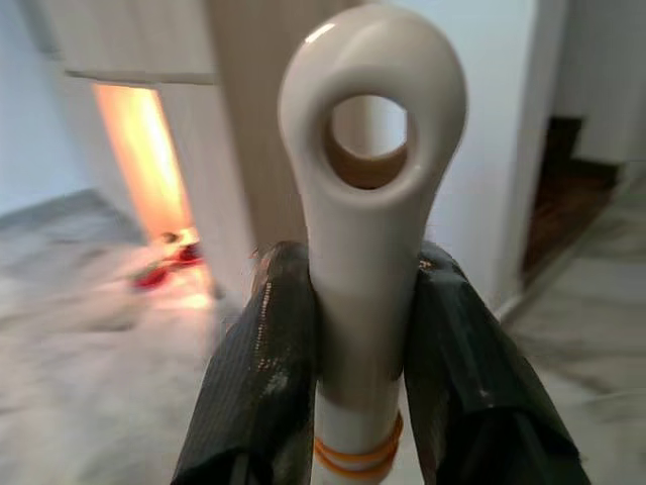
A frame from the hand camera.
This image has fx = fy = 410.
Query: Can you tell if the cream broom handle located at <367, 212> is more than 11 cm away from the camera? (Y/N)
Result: N
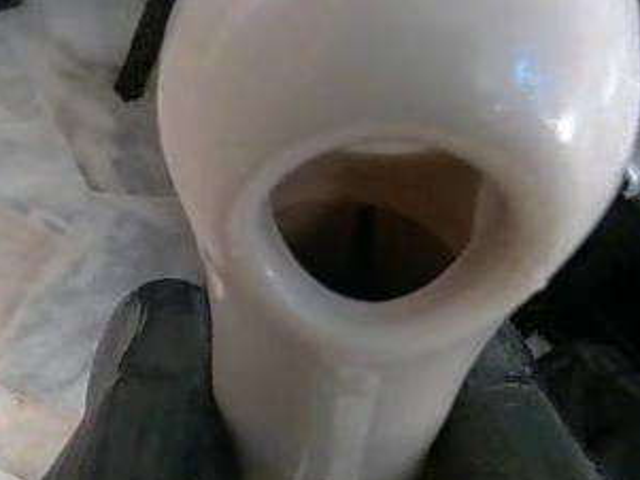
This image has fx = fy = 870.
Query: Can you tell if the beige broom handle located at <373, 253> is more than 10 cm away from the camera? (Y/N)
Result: N
